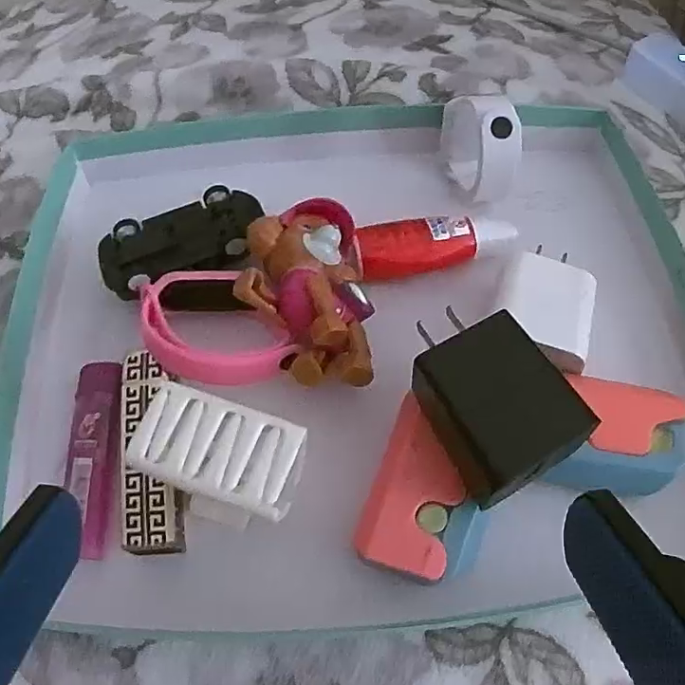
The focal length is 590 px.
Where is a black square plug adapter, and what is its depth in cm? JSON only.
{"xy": [499, 406], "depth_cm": 16.7}
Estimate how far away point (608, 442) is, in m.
0.187
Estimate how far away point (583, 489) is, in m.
0.193
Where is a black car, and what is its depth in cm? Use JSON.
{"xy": [199, 235], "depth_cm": 24.2}
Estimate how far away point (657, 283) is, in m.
0.241
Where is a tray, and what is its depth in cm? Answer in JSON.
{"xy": [583, 196], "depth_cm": 27.4}
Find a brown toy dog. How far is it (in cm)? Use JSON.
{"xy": [305, 244], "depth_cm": 21.9}
